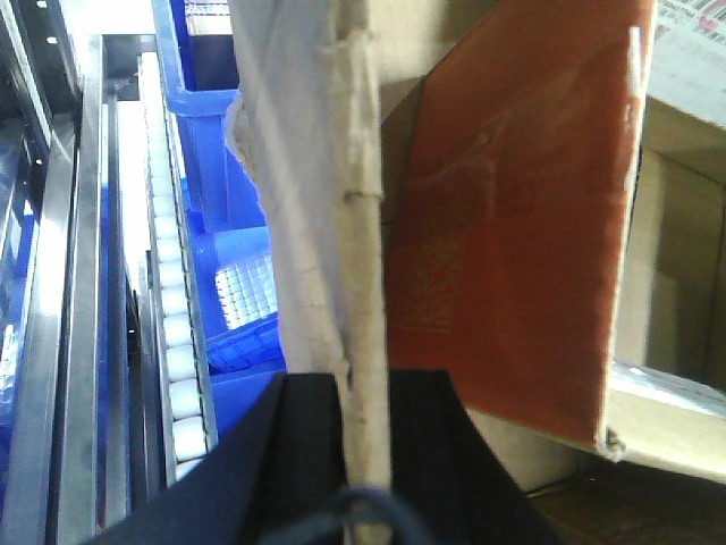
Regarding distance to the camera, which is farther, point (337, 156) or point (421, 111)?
point (421, 111)

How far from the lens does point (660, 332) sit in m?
0.323

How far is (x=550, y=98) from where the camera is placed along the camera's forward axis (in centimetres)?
14.8

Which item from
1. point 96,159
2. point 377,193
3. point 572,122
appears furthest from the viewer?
point 96,159

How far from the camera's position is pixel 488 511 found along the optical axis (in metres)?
0.072

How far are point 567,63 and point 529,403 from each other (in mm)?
87

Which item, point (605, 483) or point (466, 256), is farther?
point (605, 483)

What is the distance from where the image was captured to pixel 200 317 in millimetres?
525

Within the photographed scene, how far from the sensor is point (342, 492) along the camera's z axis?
3.09 inches

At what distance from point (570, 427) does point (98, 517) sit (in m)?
0.361

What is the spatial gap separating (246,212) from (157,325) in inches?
8.35

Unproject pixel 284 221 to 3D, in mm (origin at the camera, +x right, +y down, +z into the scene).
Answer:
(-17, -7, 141)

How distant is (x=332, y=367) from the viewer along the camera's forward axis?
0.095 m

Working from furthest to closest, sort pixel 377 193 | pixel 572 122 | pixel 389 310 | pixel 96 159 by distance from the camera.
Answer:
pixel 96 159 > pixel 389 310 > pixel 572 122 > pixel 377 193

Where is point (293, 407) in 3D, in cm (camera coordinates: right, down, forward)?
(-1.0, 2.7, 9.4)

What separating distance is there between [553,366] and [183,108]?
449 millimetres

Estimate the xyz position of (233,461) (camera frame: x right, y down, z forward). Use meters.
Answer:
(-0.017, 0.030, 0.080)

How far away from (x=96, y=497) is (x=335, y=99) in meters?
0.397

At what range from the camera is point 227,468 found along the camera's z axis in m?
0.078

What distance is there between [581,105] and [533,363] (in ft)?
0.211

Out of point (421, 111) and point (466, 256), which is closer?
point (466, 256)

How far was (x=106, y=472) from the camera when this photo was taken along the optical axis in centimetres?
41.0

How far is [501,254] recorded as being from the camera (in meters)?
0.163
